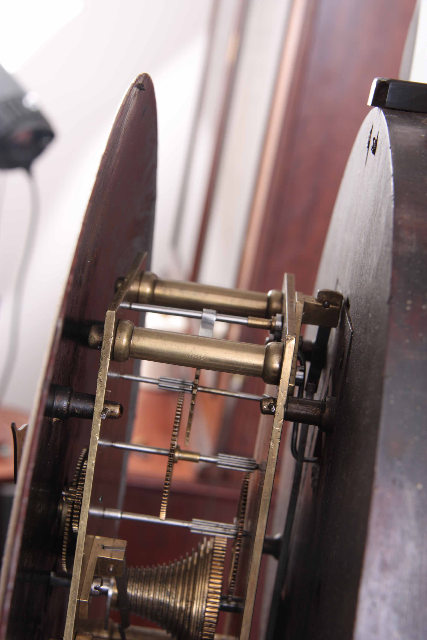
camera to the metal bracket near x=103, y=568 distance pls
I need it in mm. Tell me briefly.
Around 283 mm.
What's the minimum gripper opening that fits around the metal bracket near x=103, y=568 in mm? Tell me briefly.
I'd estimate 15 mm.
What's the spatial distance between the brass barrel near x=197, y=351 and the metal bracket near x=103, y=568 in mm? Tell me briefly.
It comes to 76 mm.
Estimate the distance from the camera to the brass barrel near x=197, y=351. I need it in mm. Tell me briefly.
Looks like 278 mm.
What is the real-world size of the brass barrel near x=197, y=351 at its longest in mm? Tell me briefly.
Maybe 60 mm.
